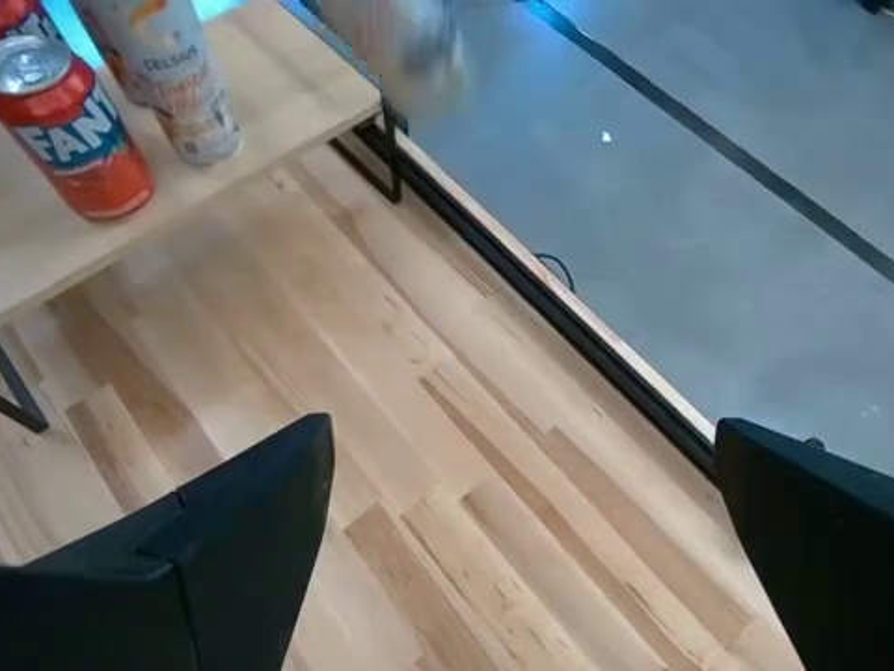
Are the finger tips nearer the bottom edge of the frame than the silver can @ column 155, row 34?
Yes.

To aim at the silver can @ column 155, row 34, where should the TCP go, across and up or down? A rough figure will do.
9 inches to the left, 4 inches up.

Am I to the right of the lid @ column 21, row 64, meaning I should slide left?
Yes.

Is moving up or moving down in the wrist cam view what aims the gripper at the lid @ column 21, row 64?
Up.

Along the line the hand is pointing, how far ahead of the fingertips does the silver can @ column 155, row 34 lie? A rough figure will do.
About 13 inches.

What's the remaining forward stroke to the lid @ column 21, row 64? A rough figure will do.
About 12 inches.

